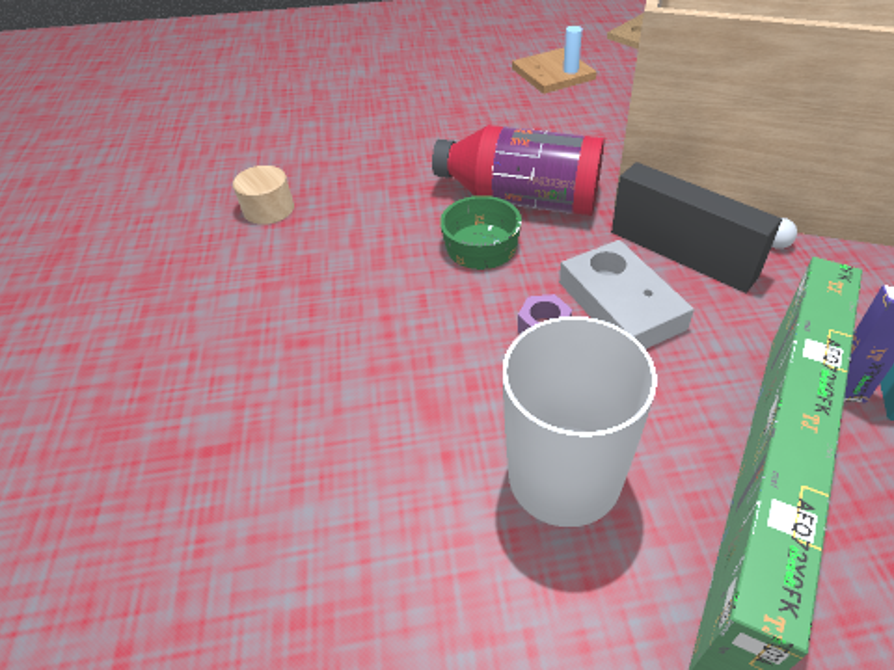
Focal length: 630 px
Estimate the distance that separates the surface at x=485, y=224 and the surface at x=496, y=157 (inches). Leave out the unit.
2
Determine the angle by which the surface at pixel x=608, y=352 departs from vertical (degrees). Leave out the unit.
1
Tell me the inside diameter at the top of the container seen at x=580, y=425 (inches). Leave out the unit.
3
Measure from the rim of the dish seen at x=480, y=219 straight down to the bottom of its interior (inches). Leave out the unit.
1
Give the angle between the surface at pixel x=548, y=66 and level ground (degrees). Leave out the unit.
0
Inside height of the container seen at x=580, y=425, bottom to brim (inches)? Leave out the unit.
4
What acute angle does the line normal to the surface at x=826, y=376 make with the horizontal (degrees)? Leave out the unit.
90
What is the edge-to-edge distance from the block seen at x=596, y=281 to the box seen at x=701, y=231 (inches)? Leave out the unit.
1
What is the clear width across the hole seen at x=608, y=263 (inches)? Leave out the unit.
1
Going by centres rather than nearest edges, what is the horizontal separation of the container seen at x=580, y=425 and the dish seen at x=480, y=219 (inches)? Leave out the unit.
8
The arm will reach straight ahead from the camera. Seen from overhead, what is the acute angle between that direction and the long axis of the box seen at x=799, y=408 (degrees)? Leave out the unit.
33
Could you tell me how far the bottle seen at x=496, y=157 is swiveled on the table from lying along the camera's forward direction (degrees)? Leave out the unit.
69
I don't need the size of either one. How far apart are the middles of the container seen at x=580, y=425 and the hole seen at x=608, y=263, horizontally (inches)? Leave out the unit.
6
